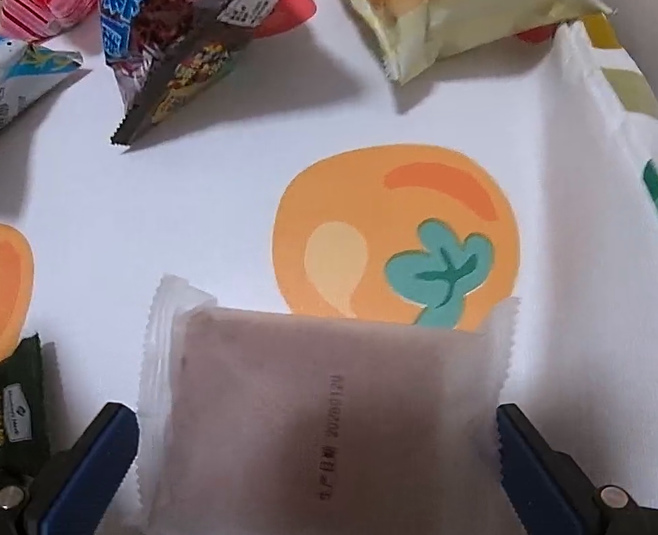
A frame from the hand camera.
Could you figure out which of the point at (555, 210) and the point at (374, 383) is farther away?
=> The point at (555, 210).
How far away does the point at (612, 131) sit from the point where this was shot?
=> 10.7cm.
the camera and the point at (173, 477) less than 6cm apart?
=> No.
If I drew a straight line from the point at (370, 136) to the point at (374, 383), how long would it be?
=> 10.3cm.
What distance separates the point at (340, 166) from the camera?
=> 16.4cm.
closer to camera: the point at (370, 136) or the point at (619, 293)?
=> The point at (619, 293).
